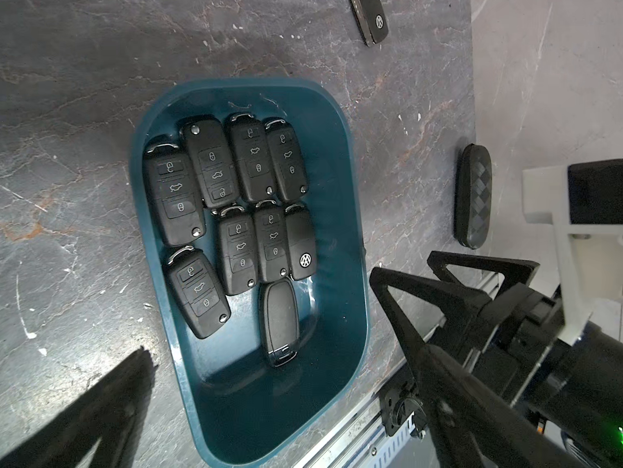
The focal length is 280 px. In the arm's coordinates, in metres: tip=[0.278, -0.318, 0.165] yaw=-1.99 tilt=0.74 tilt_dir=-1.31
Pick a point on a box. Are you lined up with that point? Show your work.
Box: at (340, 231)
Where the gripper would land if it went straight down: (182, 281)
Error right in the image ≈ 0.132 m
Error up in the image ≈ 0.029 m
Image right, in the arm's axes = (cos(yaw), sin(yaw)) = (cos(-1.99), sin(-1.99)) = (-0.407, -0.913)
Image up, in the arm's axes = (-sin(yaw), cos(yaw)) = (0.913, -0.407)
Move = error right × image right + error up × image up = 0.132 × (-0.407, -0.913) + 0.029 × (0.913, -0.407) = (-0.027, -0.132) m
Target = tip + move = (0.278, -0.318) + (-0.027, -0.132) = (0.251, -0.450) m
Length of the move = √((-0.027)² + (-0.132)²) = 0.135 m
Lined up (within 0.02 m)? 0.135 ≥ 0.02, so no
